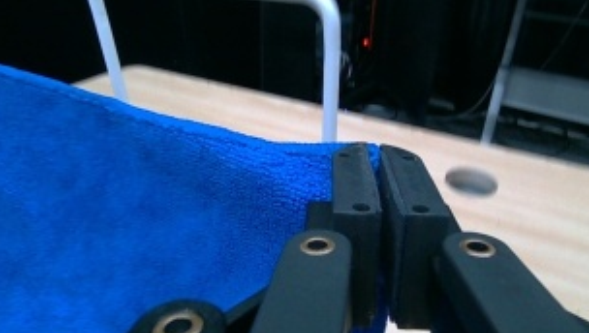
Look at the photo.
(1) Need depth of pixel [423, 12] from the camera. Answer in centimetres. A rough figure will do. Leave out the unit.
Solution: 154
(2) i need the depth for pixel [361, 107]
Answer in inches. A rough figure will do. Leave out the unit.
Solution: 81
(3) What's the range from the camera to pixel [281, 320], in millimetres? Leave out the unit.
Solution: 56
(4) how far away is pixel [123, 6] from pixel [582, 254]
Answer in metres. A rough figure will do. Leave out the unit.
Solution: 1.38
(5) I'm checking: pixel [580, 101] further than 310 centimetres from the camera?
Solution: nope
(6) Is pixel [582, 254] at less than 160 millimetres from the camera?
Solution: nope
